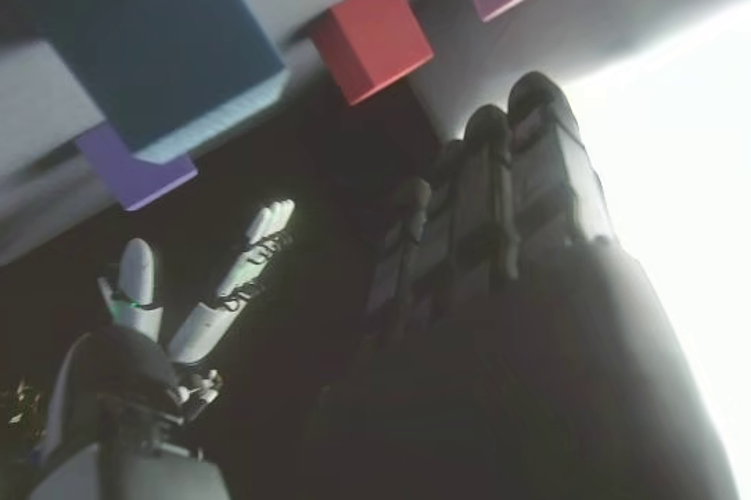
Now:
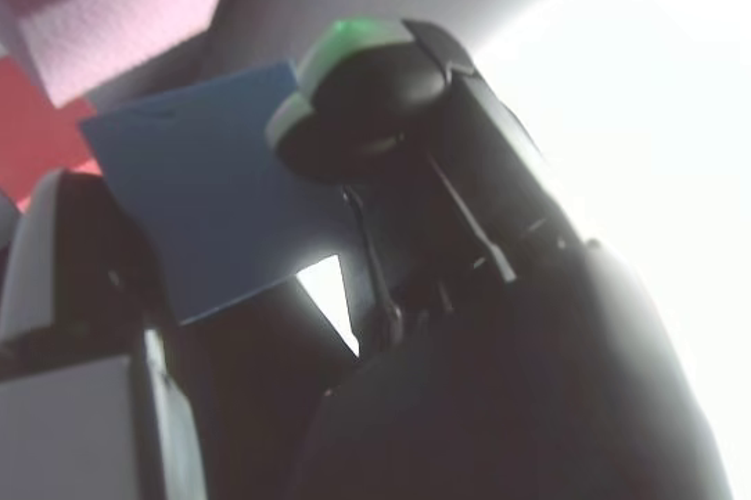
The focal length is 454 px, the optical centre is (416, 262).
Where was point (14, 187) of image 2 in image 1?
[379, 72]
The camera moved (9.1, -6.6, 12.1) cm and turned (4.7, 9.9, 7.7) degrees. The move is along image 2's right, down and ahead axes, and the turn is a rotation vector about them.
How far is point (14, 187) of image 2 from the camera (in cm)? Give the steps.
Match in image 1: (379, 72)
Lens distortion: small
Corrected for the turn = (379, 72) rotated by (-4.7, -9.9, -7.7) degrees = (278, 121)
Parallax in x = 278 - 14 = 264 px
Pixels from centre = 278 - 416 = -138 px
Depth = (focal length · move right - pixels from centre · move ahead) / parallax = (454 · 9.1 - (-138) · 12.1) / 264 = (4131.4 - (-1669.8)) / 264 = 5801.2 / 264 = 22.0 cm
